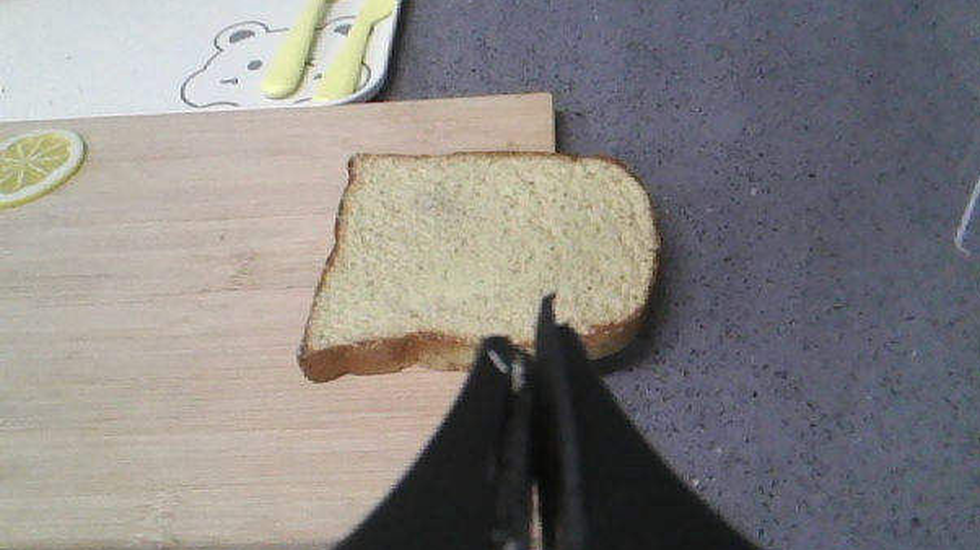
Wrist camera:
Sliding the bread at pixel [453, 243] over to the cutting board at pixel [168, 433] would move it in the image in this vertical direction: down.
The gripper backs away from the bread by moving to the right.
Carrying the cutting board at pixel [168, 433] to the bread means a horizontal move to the right in the frame.
